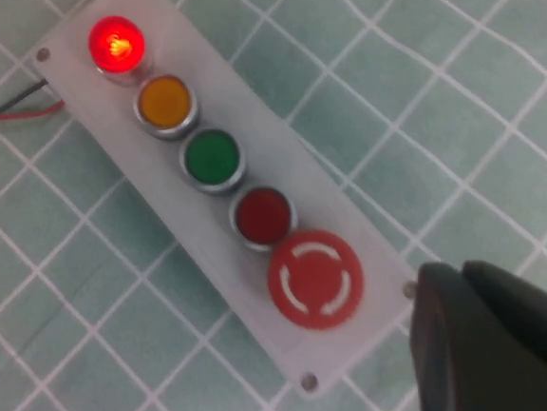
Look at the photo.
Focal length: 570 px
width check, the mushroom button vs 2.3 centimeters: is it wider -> yes
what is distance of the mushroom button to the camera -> Maybe 23.5 centimeters.
